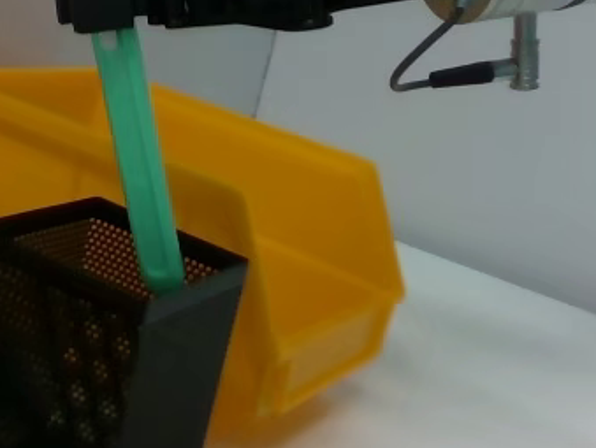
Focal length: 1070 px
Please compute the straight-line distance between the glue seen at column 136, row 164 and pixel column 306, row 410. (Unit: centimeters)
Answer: 23.1 cm
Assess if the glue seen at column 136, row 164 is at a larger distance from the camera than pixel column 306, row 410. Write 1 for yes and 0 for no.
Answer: 0
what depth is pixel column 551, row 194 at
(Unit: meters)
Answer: 0.872 m
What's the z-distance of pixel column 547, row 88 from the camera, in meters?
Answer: 0.857 m
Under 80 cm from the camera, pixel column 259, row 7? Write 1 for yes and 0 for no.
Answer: 1
